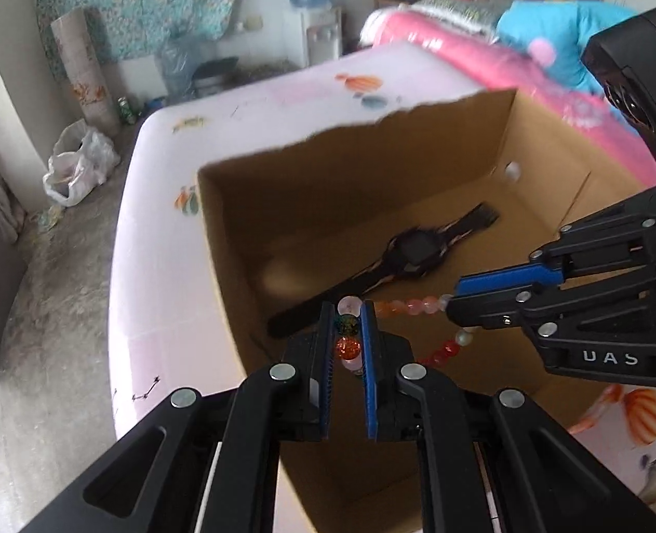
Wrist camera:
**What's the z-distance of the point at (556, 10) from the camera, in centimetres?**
32.0cm.

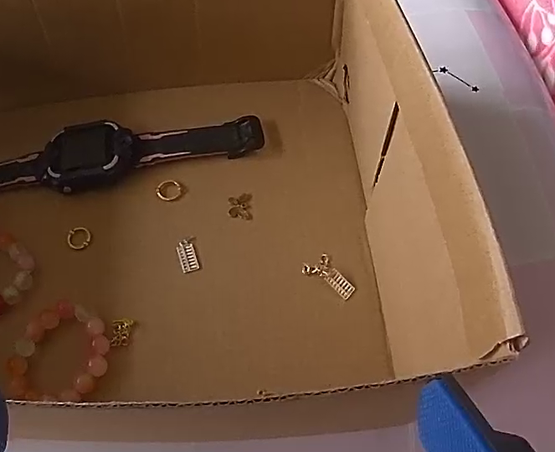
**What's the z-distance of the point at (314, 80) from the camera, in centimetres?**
32.0cm.

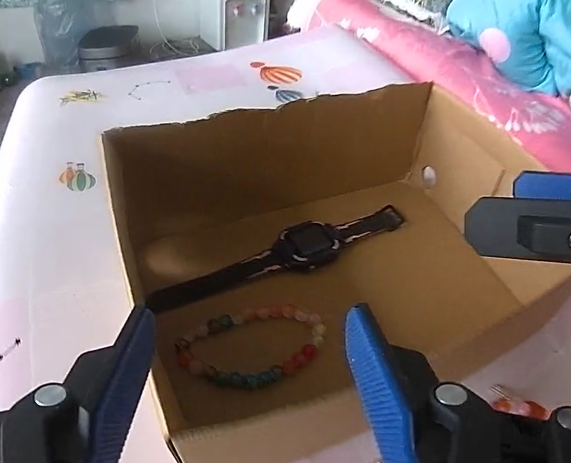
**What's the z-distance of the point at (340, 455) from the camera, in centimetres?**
24.0cm.

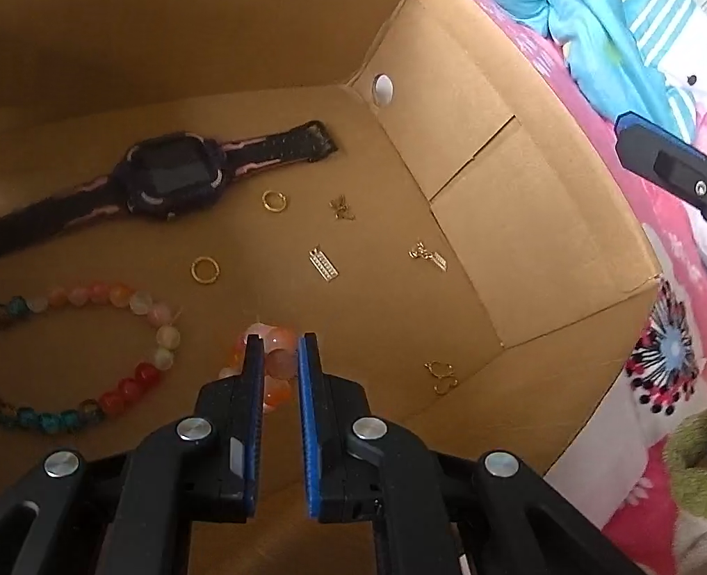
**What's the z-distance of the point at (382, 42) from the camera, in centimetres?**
25.0cm.

